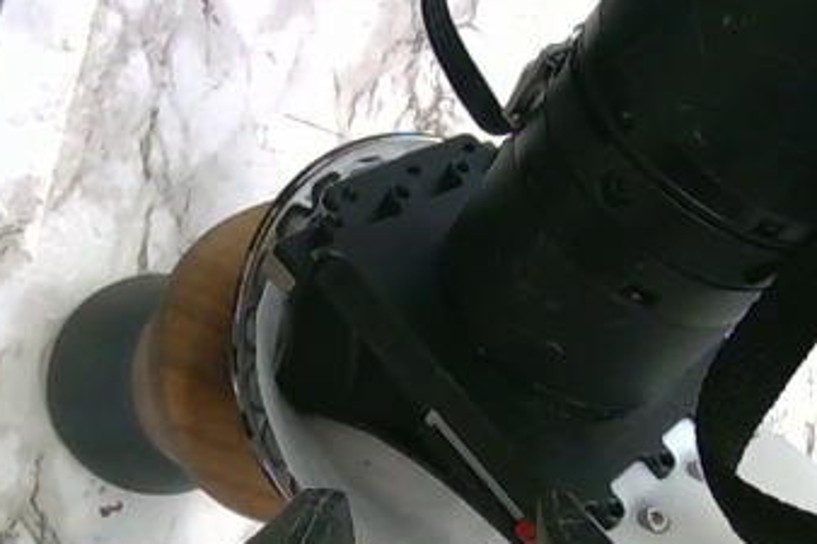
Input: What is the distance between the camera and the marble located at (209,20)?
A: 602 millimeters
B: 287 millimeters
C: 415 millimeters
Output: C
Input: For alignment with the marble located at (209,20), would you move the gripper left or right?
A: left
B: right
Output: A
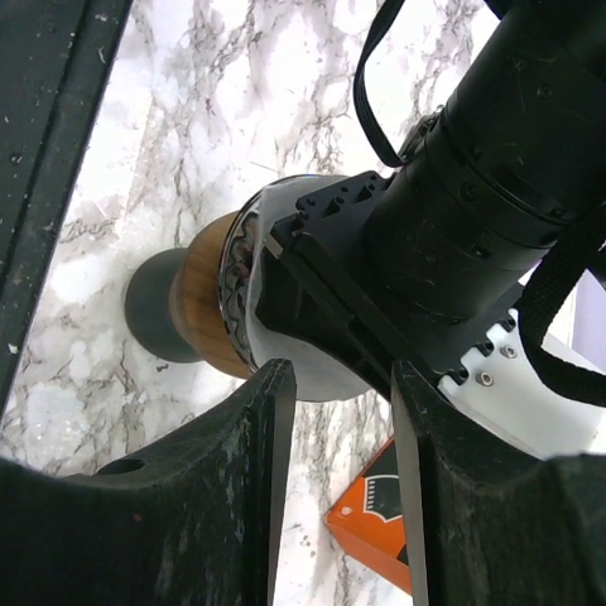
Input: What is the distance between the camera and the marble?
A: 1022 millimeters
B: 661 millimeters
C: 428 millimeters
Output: C
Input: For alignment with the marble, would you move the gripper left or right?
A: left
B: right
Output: A
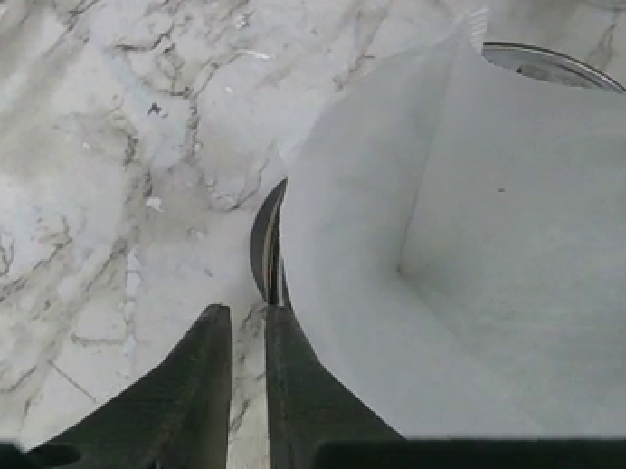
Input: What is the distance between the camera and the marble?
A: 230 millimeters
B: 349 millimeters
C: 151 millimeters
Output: B
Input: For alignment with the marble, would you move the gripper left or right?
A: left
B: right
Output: A
